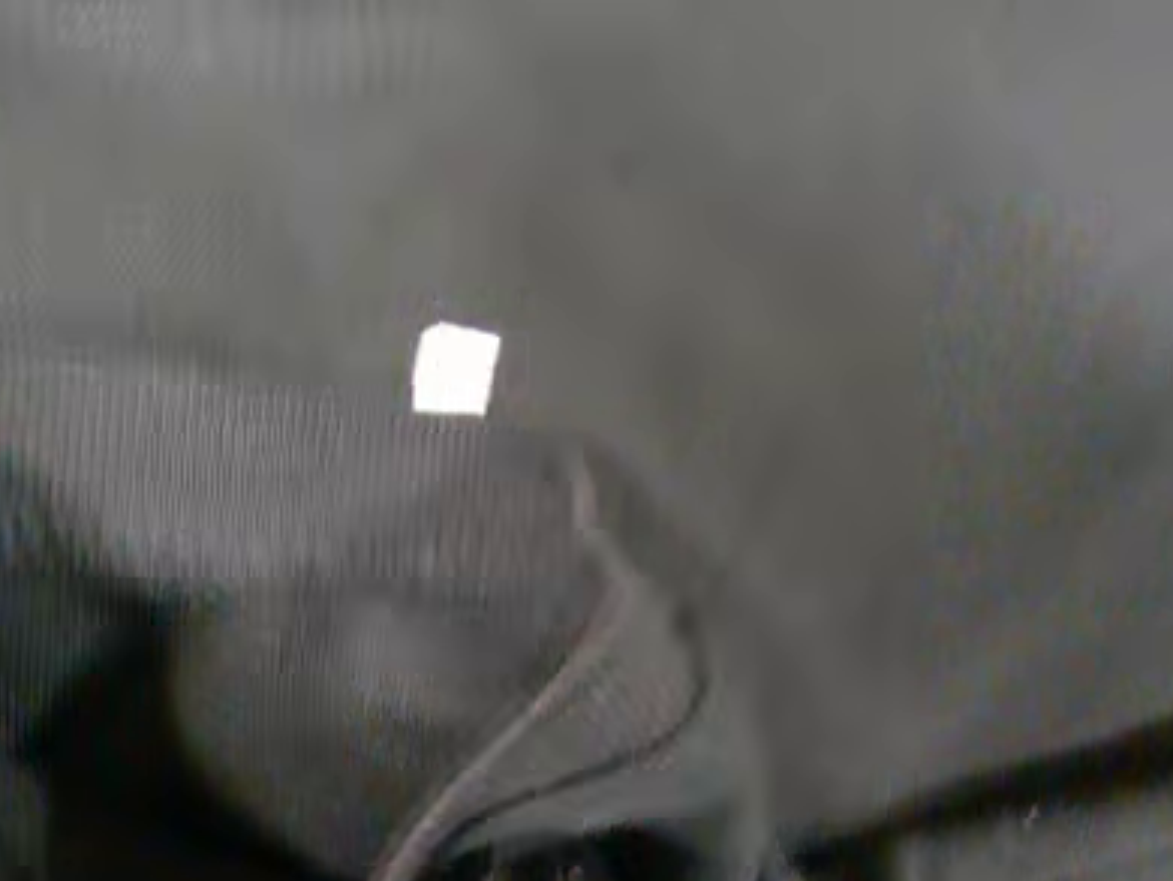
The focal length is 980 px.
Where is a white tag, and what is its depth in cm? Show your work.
Pixel: (452, 371)
Opposite edges: (447, 413), (460, 327)
Size in the image = √((460 − 447)² + (413 − 327)²) = 87 px
Physical size ≈ 1.0 cm
Depth = focal length × physical size ÷ size in the image = 980 × 1.0 ÷ 87 = 11.3 cm
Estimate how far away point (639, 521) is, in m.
0.119
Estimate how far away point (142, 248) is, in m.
0.104
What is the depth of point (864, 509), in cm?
13.0
